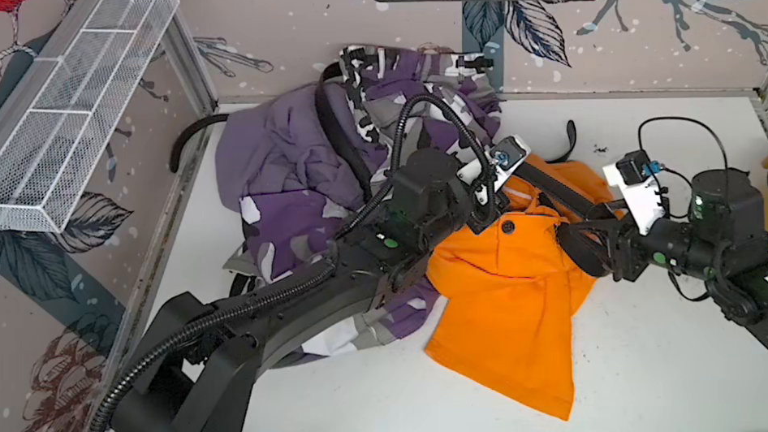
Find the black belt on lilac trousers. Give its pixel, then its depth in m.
(177, 146), 1.163 m
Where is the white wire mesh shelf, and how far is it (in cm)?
(110, 36), 89.1 cm
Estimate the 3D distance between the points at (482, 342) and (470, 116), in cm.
41.1
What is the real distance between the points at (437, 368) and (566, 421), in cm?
19.6
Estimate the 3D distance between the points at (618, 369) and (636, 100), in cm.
58.8
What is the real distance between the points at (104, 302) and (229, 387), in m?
0.644
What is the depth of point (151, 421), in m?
0.448
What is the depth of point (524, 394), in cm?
84.9
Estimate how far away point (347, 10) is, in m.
1.125
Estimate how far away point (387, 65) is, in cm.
114.5
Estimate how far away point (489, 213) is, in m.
0.750
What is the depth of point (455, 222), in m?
0.714
